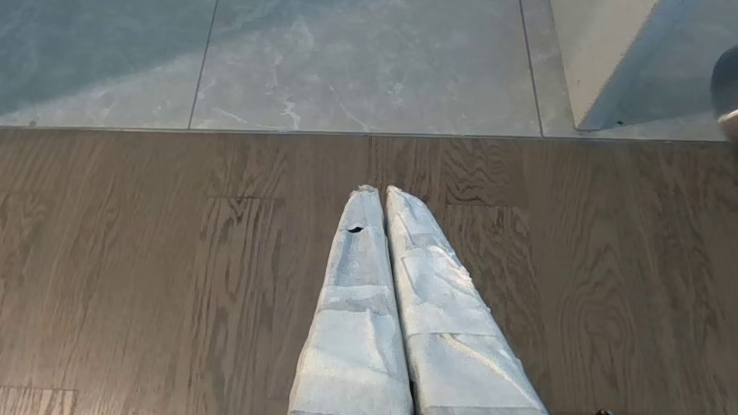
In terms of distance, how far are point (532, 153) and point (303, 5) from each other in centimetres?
55.1

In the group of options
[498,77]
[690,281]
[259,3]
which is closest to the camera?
[690,281]

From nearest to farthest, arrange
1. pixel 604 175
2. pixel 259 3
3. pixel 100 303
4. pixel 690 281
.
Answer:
pixel 100 303, pixel 690 281, pixel 604 175, pixel 259 3

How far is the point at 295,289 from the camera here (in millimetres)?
752

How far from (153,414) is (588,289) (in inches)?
25.66

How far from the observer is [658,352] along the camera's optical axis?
2.395 ft

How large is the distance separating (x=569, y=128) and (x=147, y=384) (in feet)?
2.624

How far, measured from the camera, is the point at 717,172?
0.879m

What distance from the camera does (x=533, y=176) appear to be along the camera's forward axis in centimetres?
86.2

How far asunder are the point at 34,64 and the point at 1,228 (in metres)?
0.358

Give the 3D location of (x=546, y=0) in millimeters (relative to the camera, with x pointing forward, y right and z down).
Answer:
(1073, 360, -421)

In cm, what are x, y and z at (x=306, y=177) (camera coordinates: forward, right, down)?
(84.6, -10.5, -4.9)

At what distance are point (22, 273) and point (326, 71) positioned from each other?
0.620 metres

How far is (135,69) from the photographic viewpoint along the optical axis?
3.123ft

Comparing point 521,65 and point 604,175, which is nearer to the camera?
point 604,175

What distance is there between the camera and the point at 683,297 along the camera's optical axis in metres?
0.770

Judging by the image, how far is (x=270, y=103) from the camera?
0.922 meters

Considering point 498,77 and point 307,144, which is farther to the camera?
point 498,77

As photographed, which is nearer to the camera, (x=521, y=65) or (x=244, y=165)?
(x=244, y=165)

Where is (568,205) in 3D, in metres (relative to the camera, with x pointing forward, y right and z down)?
(0.838, 0.321, -0.002)

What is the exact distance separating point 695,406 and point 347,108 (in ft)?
2.280

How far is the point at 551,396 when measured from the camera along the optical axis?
2.275 feet

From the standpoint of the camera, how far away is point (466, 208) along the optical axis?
0.829m
